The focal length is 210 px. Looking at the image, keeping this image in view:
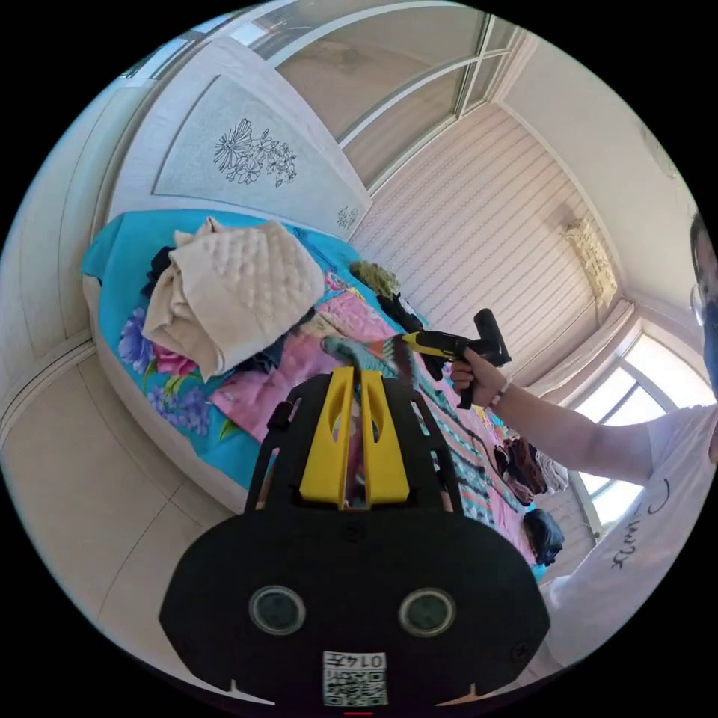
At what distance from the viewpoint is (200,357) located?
0.20 metres

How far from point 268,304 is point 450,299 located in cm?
183.6

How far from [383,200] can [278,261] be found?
1750 mm

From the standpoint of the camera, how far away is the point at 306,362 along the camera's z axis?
0.35 m

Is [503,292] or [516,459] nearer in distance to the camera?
[516,459]

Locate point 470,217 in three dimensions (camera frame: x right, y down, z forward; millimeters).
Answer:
(910, -1251, 1363)

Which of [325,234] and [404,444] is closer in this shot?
[404,444]

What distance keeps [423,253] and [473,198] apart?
67.2 cm

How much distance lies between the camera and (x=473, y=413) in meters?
1.00

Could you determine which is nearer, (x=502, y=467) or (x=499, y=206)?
(x=502, y=467)

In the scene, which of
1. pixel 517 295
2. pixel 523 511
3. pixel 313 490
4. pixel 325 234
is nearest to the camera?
pixel 313 490

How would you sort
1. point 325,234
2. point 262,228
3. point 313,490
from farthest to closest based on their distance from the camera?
point 325,234, point 262,228, point 313,490

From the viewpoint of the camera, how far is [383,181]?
136.8 centimetres

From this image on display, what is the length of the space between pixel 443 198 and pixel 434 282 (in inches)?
29.54

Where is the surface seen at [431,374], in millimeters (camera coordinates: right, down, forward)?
(290, 31, 849)

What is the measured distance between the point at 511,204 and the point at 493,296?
86.8cm

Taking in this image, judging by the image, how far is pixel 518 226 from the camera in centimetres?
126.8

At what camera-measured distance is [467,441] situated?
644 mm

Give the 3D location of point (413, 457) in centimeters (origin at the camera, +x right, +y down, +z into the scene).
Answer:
(1.9, 3.3, 7.2)

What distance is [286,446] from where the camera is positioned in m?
0.07

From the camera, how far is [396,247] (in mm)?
1641

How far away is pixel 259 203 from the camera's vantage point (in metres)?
0.55

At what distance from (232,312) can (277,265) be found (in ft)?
0.40
